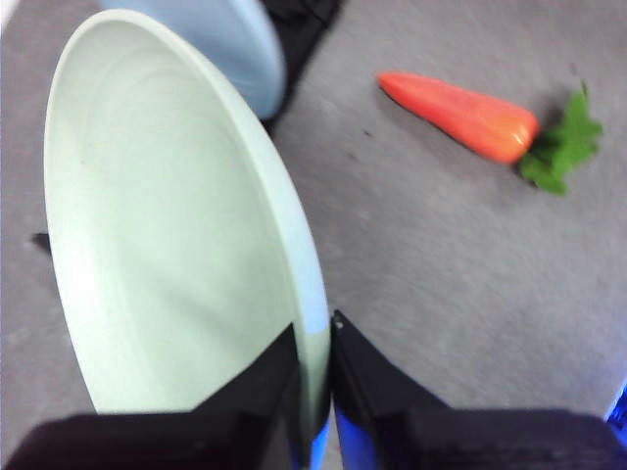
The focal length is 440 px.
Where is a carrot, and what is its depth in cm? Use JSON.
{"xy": [495, 127], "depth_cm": 32.4}
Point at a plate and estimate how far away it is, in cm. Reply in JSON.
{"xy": [186, 258], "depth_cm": 18.3}
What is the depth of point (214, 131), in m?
0.147
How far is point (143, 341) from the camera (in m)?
0.212
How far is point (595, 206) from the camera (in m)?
0.326
